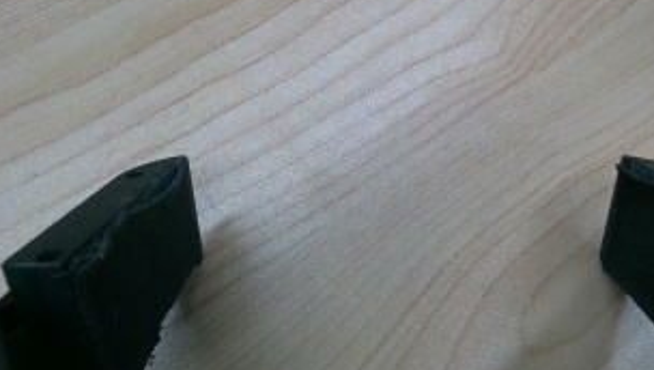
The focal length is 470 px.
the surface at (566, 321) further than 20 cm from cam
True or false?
False
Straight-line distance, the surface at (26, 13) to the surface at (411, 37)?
10.2 cm
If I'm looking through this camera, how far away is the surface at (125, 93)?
11.8 cm
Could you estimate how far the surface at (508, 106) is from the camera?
11.1 cm
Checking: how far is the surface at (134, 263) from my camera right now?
7.0 cm
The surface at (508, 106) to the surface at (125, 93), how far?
9.4 cm
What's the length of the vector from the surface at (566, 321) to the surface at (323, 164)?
6.1 cm
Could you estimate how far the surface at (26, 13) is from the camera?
13.0 cm
